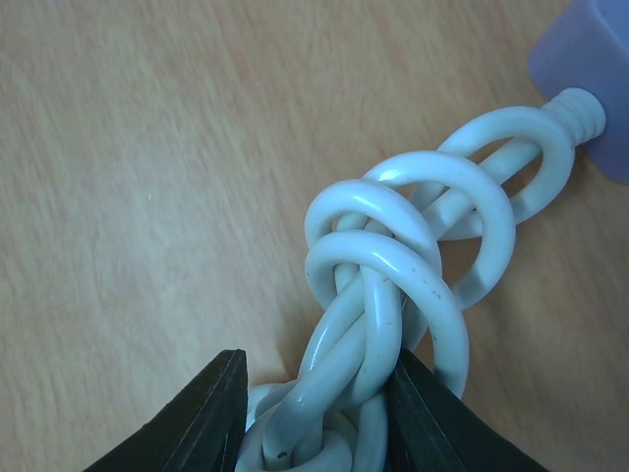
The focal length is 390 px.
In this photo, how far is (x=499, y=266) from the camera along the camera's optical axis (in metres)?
0.089

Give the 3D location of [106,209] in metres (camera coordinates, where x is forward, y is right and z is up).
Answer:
(0.127, -0.068, 0.008)

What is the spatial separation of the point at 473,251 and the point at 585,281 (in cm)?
3.1

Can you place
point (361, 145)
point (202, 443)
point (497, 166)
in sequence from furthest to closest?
point (361, 145), point (497, 166), point (202, 443)

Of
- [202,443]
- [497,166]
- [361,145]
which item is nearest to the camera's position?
[202,443]

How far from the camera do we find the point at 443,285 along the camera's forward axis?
0.250 feet

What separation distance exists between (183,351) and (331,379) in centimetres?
6.3

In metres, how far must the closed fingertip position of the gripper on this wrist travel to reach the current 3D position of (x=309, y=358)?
0.012

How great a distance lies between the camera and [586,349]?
105 millimetres

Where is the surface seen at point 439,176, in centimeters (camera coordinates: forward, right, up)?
(8.4, 2.8, 1.2)

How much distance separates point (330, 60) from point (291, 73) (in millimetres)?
13

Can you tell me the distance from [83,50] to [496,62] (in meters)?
0.134

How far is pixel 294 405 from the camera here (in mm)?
77

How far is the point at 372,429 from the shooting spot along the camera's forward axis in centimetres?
7.9

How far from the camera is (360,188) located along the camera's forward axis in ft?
0.274

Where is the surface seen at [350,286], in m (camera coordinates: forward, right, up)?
(0.088, 0.009, -0.012)

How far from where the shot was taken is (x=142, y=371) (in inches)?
4.83

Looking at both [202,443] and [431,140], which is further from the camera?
[431,140]

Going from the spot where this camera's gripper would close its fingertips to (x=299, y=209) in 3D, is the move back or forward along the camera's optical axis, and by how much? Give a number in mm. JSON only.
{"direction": "forward", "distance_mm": 22}

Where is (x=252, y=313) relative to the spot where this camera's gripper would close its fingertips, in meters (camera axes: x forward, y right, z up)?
(0.023, -0.019, 0.009)

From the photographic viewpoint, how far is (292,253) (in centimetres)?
11.7

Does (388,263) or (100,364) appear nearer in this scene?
(388,263)

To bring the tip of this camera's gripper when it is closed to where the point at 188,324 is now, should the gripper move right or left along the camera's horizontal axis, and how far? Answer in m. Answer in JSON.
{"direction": "left", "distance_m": 0.039}

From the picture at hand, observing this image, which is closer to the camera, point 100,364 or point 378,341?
point 378,341

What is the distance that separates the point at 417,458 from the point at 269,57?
4.47 inches

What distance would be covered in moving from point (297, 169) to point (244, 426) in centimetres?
7.1

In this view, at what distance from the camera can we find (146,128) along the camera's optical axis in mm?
126
